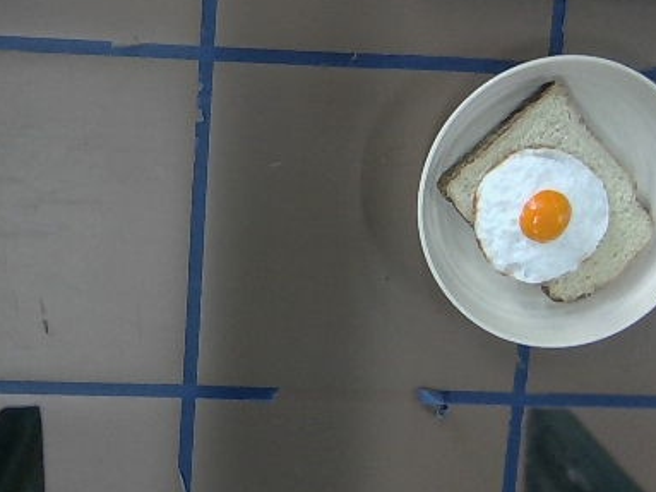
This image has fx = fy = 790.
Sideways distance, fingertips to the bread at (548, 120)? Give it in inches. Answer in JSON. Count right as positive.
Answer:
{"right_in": 8.3}
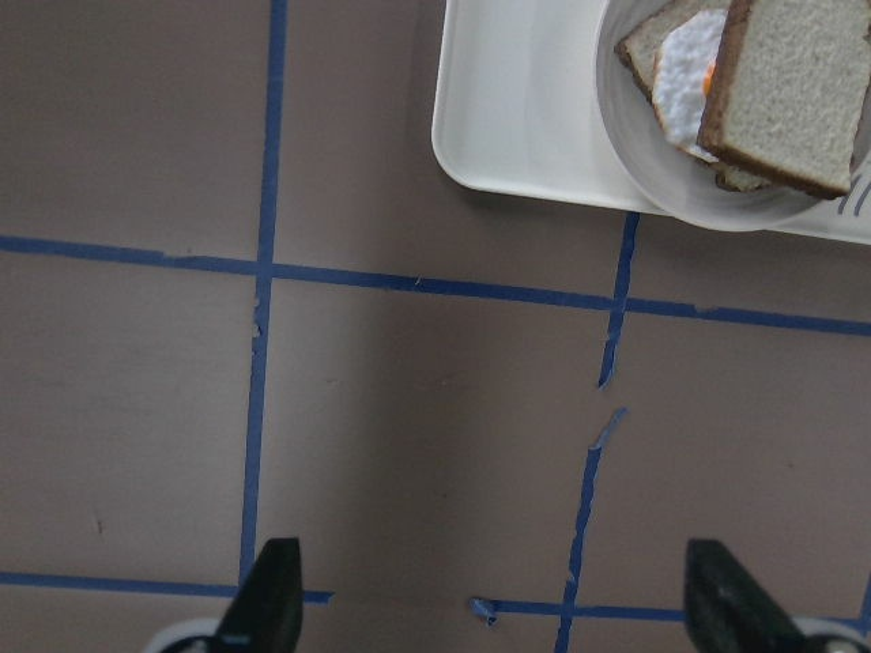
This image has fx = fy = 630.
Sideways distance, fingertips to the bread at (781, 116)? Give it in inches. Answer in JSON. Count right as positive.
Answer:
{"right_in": 7.4}
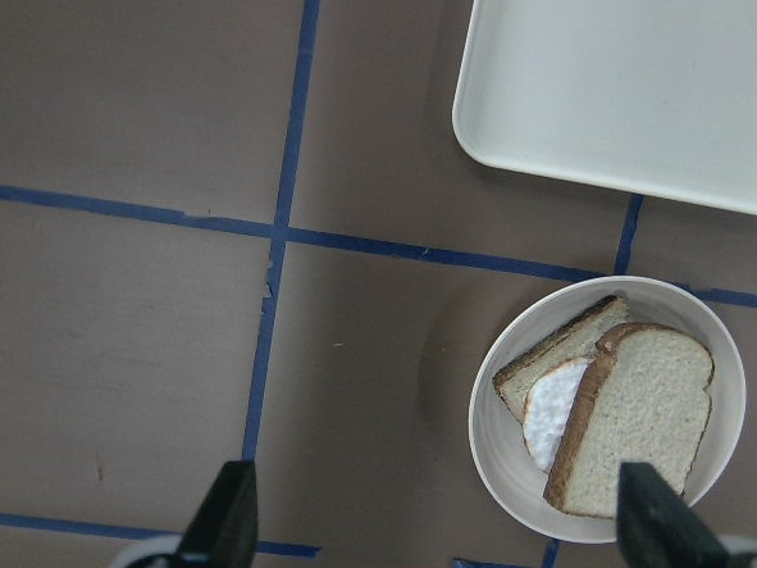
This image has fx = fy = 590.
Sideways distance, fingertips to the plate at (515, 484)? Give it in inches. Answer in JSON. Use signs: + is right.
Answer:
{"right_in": 3.1}
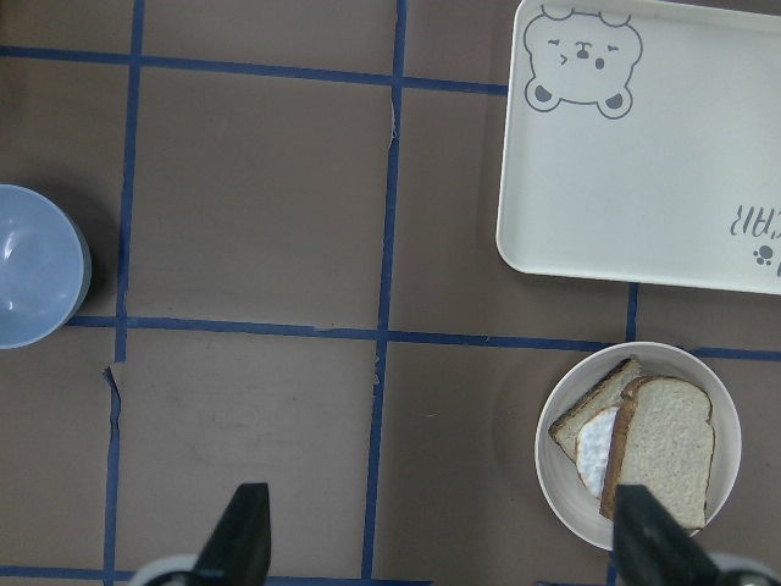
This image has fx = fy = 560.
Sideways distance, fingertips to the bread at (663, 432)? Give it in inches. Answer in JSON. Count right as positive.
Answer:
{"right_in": 9.2}
